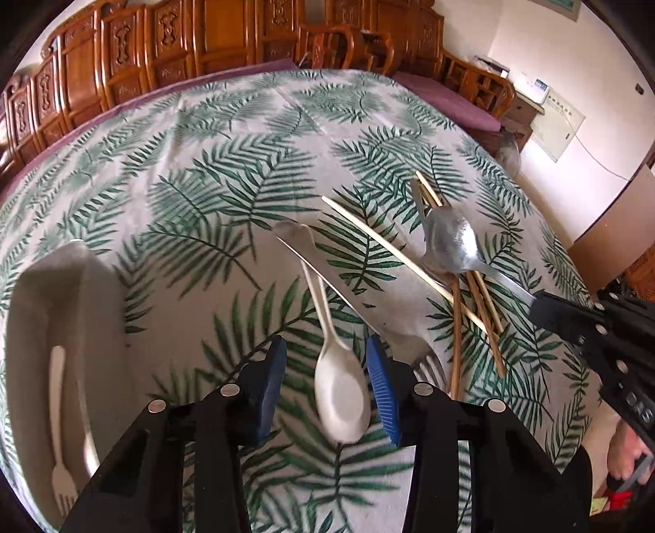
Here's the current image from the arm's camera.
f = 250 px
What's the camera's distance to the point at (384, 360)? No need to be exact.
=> It's 0.10m away.
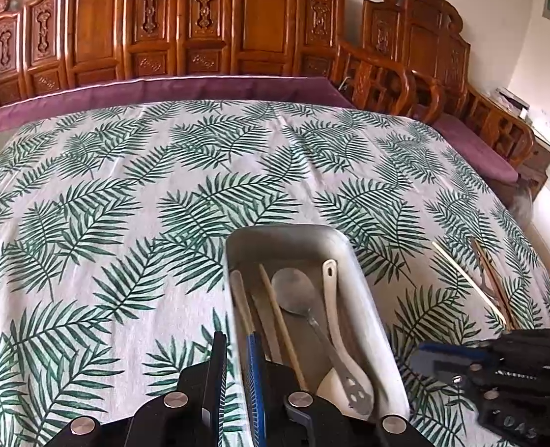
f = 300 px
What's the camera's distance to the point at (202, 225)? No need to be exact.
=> It's 0.35m away.
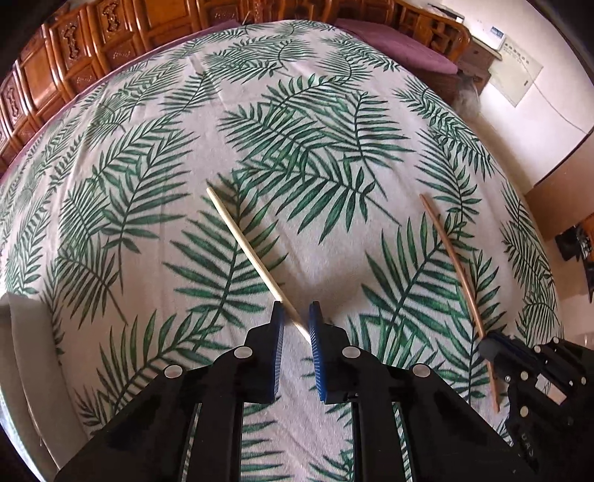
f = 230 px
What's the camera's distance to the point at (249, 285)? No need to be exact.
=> It's 0.13m away.
